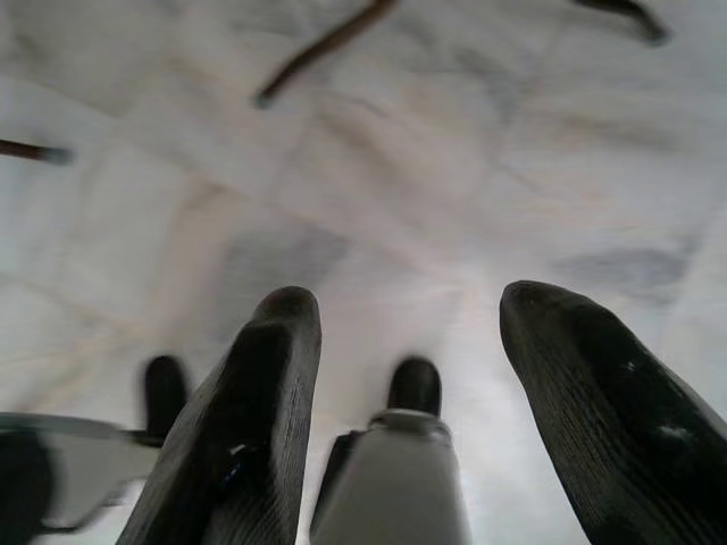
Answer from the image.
Relative to the camera, the surface at (586, 520) sits at a depth of 7.6 cm.
The surface at (155, 69) lies at roughly 82.6 cm from the camera.
The camera is separated from the surface at (56, 519) by 35.9 cm.
From the viewpoint of this photo, the surface at (134, 330) is 71.7 cm away.
In the real scene, the surface at (134, 330) and the surface at (134, 370) are separated by 6.2 cm, point to point.
In the real scene, the surface at (482, 279) and the surface at (56, 519) are separated by 54.6 cm, point to point.
The surface at (134, 370) lies at roughly 69.8 cm from the camera.
